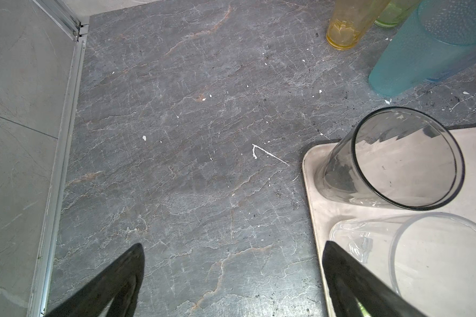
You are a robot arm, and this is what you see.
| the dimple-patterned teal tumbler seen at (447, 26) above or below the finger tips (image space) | Above |
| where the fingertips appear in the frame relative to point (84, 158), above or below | Below |
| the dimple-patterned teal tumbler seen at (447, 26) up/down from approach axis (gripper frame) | Up 117mm |
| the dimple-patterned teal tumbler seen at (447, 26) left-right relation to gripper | Right |
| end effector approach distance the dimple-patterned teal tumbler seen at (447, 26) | 185mm |
